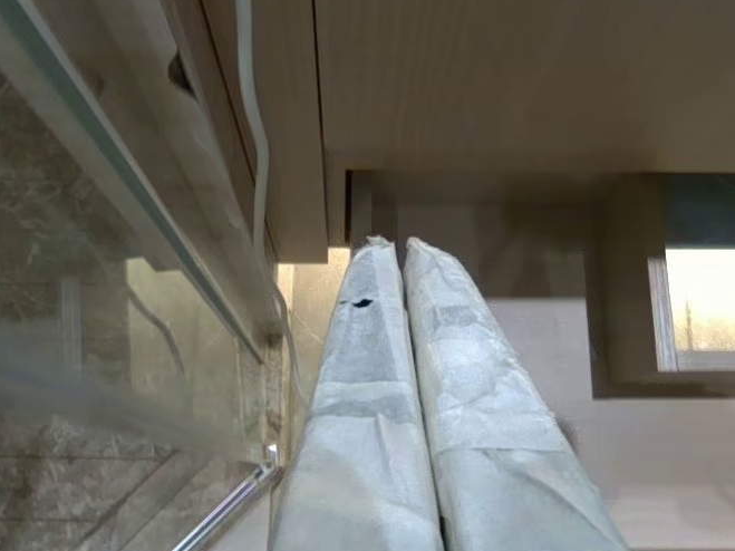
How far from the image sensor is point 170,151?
38.2cm

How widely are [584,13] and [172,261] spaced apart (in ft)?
0.842

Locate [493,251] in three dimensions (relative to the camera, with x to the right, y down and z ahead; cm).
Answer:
(12.1, -2.3, 71.7)

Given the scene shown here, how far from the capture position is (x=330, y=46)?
0.380 m

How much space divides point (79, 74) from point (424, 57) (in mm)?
187

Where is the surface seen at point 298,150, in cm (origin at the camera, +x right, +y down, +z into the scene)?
(-4.8, -8.5, 49.6)

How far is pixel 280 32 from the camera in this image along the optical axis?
14.36 inches

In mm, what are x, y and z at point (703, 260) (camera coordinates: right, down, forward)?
(320, -14, 711)

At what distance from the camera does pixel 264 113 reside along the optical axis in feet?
1.457

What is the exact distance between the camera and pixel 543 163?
1.746ft

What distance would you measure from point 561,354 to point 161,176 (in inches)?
18.04

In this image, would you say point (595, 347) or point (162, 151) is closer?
point (162, 151)

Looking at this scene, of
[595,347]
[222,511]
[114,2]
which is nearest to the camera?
[114,2]

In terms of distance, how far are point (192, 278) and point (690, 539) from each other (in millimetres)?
538

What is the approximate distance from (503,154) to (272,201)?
0.183 m

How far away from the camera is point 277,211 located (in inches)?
23.57

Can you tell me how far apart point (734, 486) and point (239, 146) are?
0.577 m

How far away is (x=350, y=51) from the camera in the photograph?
384mm

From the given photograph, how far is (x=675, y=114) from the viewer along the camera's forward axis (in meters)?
0.459

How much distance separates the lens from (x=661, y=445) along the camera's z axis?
2.335 feet

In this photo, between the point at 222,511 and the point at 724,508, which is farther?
the point at 222,511

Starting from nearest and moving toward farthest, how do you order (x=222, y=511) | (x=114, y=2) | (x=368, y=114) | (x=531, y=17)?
1. (x=114, y=2)
2. (x=531, y=17)
3. (x=368, y=114)
4. (x=222, y=511)

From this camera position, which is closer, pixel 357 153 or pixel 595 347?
pixel 357 153
